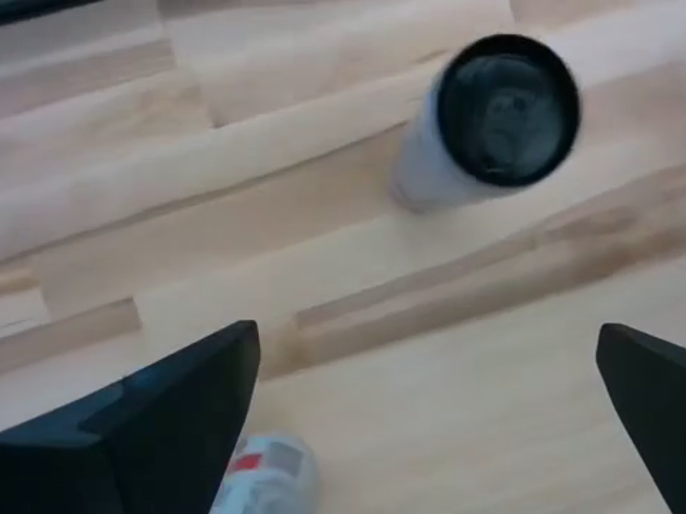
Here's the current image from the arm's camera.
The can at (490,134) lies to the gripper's right.
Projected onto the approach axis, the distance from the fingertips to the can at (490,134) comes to 0.08 meters.
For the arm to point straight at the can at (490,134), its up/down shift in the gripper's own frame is 0.04 meters up.
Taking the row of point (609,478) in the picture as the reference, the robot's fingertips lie above it.
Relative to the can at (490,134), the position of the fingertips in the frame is lower.
